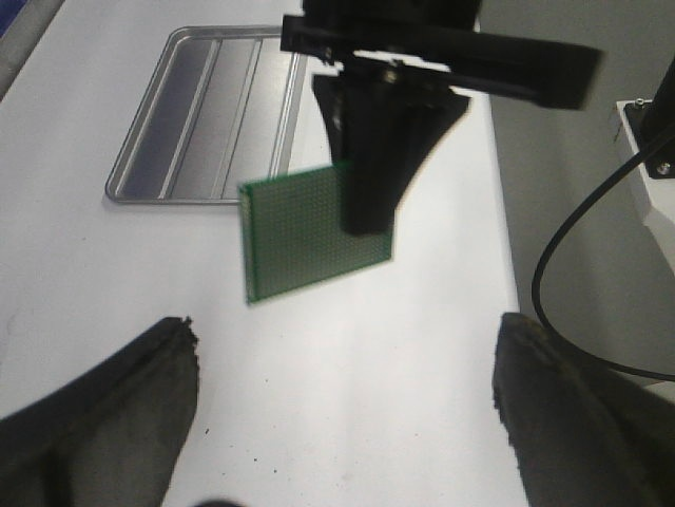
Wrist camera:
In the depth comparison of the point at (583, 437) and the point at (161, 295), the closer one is the point at (583, 437).
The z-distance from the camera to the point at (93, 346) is three hundred sixty-seven millimetres.
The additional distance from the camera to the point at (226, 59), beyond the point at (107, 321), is one hundred sixty-two millimetres.
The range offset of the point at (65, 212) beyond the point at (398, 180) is two hundred nine millimetres.
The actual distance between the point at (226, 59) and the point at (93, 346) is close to three hundred sixteen millimetres.
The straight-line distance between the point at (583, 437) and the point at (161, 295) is three hundred fifty-one millimetres.
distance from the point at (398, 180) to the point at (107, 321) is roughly two hundred fifty-nine millimetres
